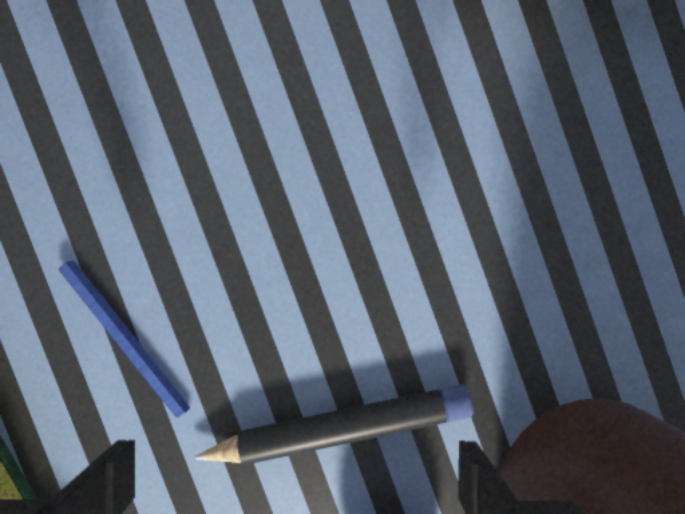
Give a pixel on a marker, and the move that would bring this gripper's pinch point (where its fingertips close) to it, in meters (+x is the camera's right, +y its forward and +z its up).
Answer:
(344, 426), offset (0.015, 0.049, -0.004)

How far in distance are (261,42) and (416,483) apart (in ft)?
0.668

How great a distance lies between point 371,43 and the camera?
0.695 feet

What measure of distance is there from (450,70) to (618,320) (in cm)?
13.3

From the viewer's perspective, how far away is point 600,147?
8.53 inches

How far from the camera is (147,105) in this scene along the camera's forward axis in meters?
0.209

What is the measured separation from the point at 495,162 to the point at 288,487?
169 millimetres

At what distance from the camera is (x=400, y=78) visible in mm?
213

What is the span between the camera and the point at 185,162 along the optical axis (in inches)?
8.28

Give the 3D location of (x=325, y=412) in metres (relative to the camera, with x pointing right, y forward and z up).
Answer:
(-0.007, 0.210, -0.066)

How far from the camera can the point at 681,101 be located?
0.714ft

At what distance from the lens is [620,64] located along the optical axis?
0.709 ft

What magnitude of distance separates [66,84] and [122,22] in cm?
3.6

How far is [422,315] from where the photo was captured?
8.50 inches

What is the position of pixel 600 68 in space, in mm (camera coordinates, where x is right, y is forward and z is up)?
(113, 216, 82)
